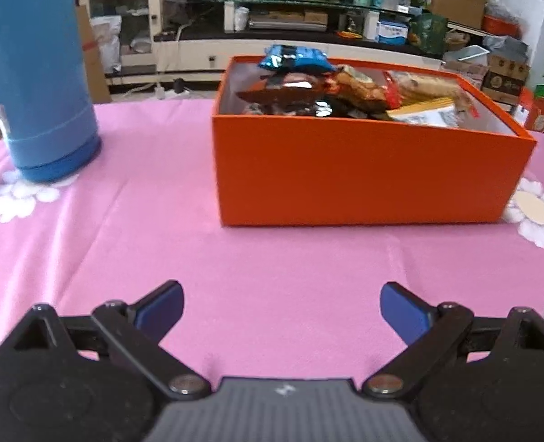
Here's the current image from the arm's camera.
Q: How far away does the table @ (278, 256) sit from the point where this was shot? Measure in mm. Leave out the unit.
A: 269
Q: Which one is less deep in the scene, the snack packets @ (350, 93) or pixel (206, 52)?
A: snack packets @ (350, 93)
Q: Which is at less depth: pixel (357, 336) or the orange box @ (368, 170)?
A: pixel (357, 336)
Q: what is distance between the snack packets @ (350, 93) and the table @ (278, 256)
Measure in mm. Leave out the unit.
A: 160
